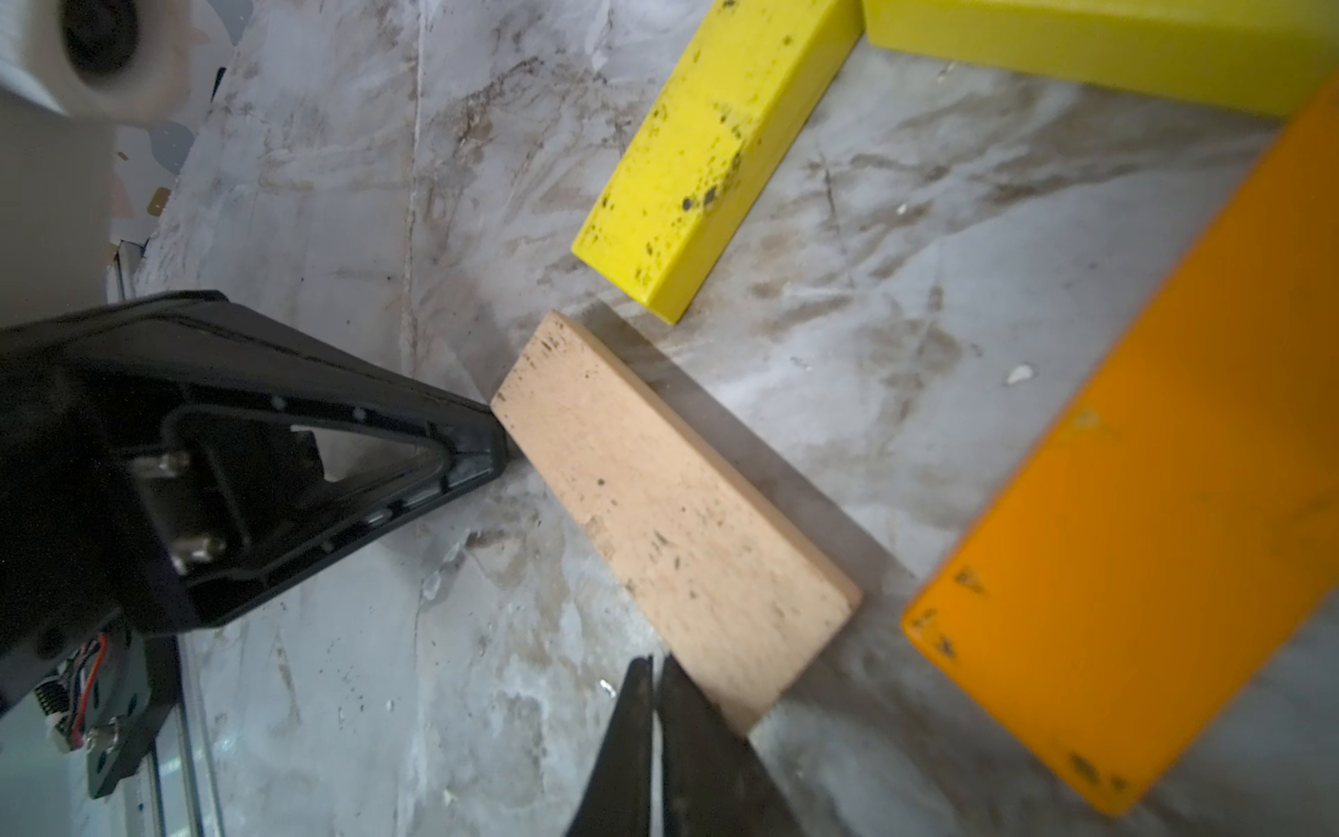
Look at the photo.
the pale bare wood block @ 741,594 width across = 0.030 m
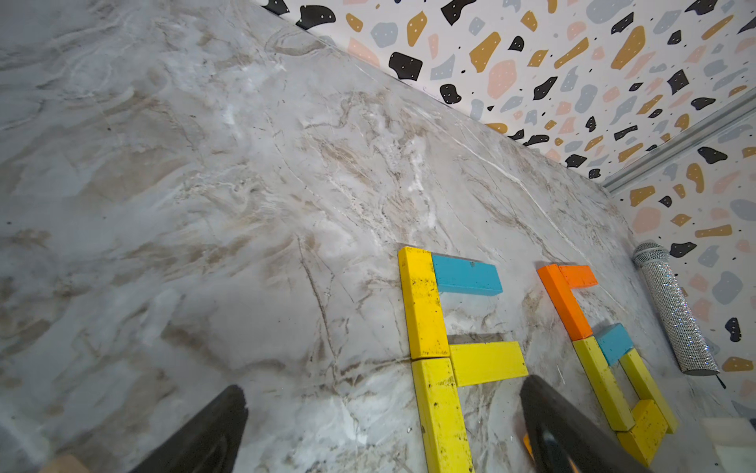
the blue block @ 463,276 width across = 0.033 m
